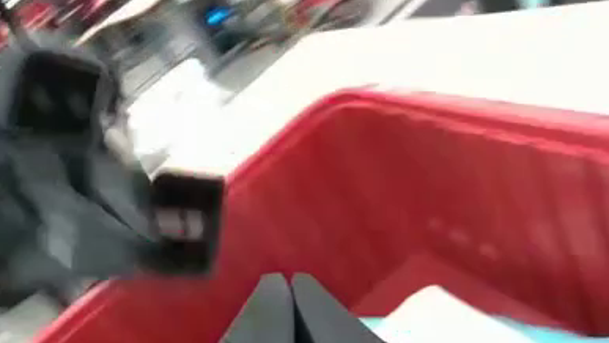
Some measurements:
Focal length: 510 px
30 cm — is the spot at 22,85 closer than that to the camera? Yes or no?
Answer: Yes.
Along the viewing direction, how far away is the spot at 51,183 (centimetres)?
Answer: 18.5 cm.
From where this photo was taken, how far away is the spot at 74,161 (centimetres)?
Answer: 19.5 cm.
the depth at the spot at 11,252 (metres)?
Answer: 0.192 m.
